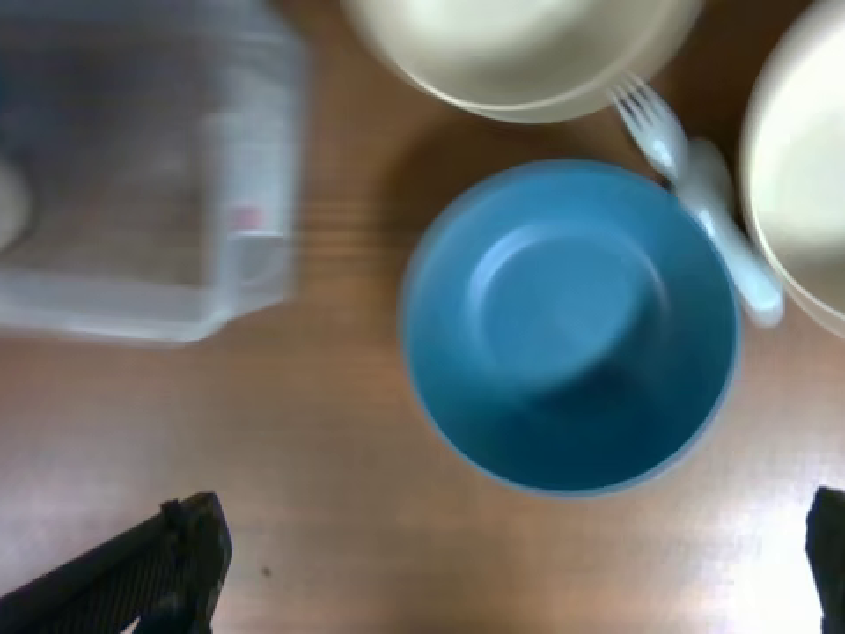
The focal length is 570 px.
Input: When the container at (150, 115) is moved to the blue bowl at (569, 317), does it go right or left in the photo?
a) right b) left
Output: a)
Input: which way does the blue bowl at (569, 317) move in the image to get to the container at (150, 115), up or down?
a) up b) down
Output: a)
